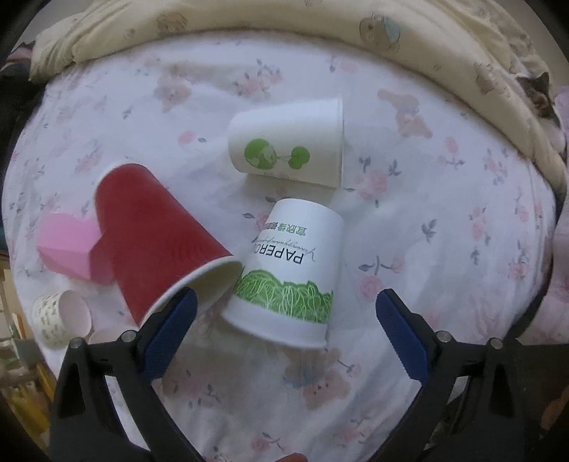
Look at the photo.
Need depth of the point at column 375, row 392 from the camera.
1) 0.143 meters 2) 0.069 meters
1
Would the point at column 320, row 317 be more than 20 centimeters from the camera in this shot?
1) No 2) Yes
1
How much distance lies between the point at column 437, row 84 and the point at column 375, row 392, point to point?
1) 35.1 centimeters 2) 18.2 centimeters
1
